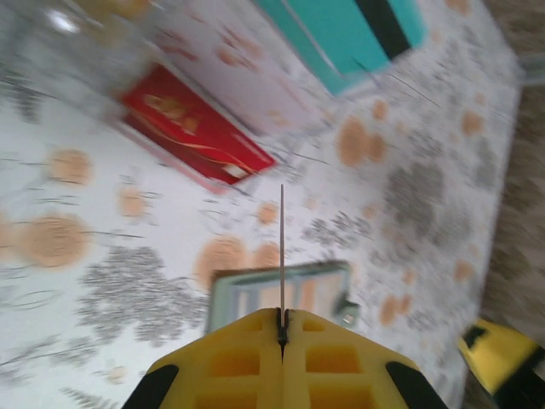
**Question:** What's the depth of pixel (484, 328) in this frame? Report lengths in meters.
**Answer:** 0.268

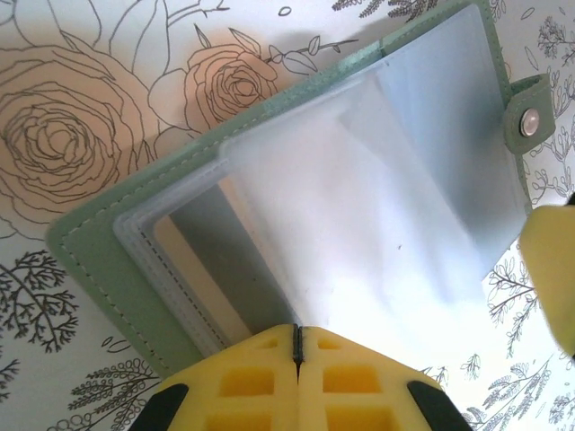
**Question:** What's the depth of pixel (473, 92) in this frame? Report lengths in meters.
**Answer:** 0.132

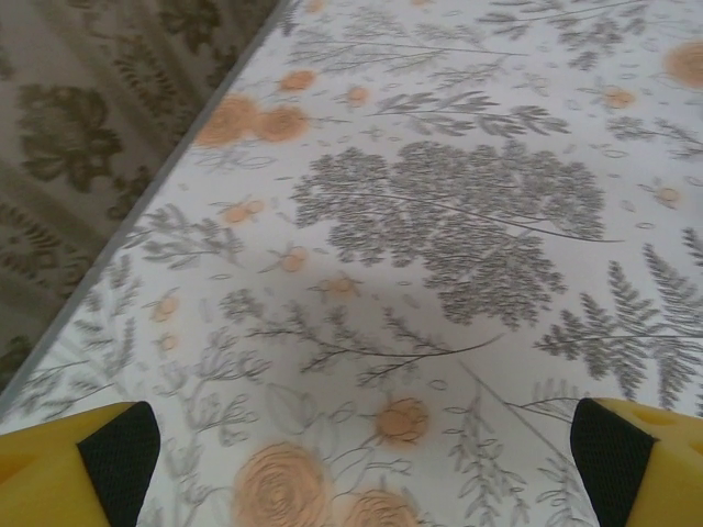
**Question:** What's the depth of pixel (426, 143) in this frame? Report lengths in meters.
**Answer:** 0.238

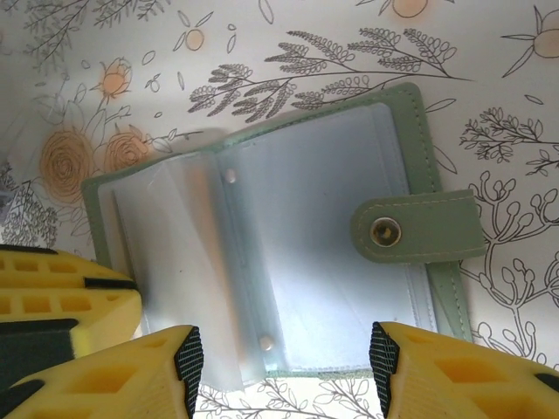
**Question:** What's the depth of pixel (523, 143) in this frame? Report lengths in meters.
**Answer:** 0.112

